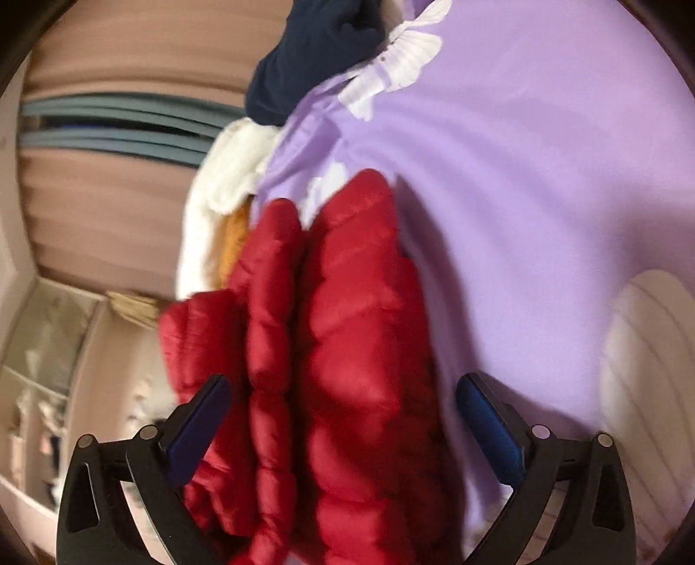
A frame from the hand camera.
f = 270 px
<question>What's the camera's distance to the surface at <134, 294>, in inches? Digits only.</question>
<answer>56.1</answer>
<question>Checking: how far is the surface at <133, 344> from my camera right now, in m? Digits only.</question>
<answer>1.424</answer>
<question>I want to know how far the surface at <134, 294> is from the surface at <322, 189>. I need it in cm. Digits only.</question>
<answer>184.1</answer>
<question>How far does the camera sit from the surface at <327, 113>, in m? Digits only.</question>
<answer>0.296</answer>
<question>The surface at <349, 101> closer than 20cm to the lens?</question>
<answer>nope</answer>
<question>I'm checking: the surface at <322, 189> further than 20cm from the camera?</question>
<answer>yep</answer>
